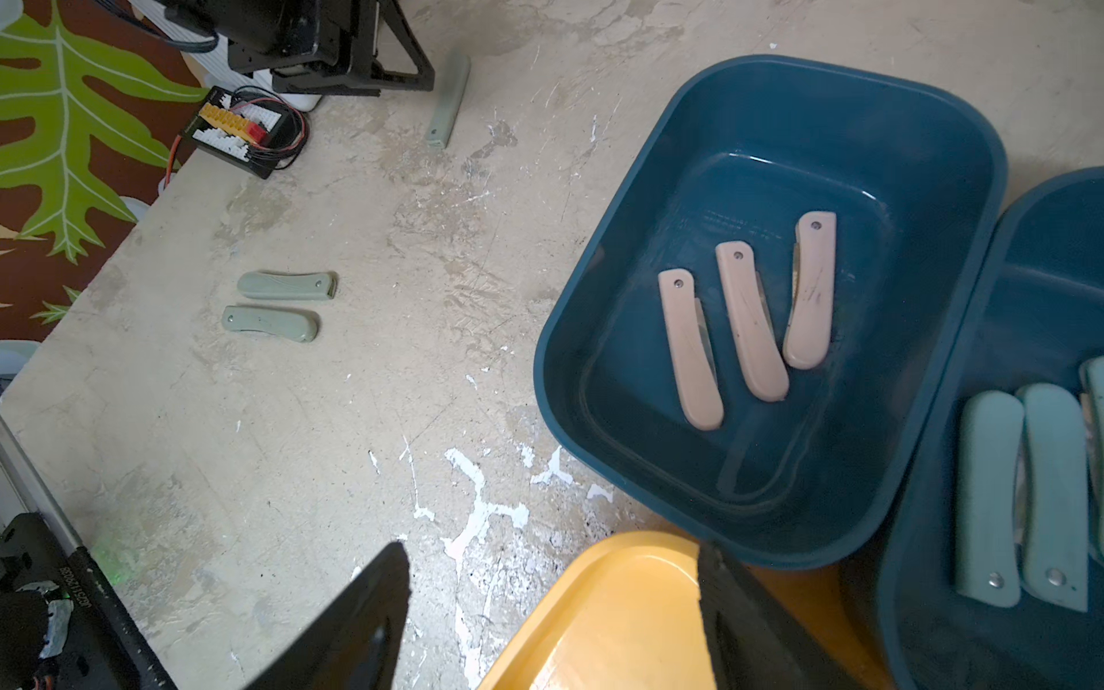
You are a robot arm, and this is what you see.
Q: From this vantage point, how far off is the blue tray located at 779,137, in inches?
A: ~10.0 inches
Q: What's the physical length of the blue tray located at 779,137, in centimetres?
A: ~24.1 centimetres
